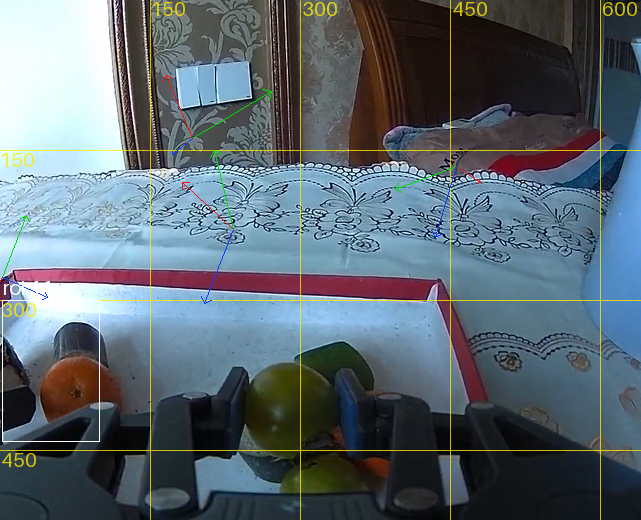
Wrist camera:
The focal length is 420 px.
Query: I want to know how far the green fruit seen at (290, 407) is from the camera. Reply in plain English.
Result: Roughly 0.119m from the viewpoint.
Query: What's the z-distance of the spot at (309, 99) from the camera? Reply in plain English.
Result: I'd say 1.068m.
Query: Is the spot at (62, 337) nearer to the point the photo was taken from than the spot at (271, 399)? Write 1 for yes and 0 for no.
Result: 0
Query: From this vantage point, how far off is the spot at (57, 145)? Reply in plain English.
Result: The spot at (57, 145) sits about 0.723m away.
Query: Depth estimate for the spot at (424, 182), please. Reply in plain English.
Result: 0.512m.
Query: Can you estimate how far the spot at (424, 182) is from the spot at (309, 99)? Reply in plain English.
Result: approx 0.664m
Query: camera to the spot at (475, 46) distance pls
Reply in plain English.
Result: It's 1.308m away.
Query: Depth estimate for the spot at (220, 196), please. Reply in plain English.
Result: About 0.478m.
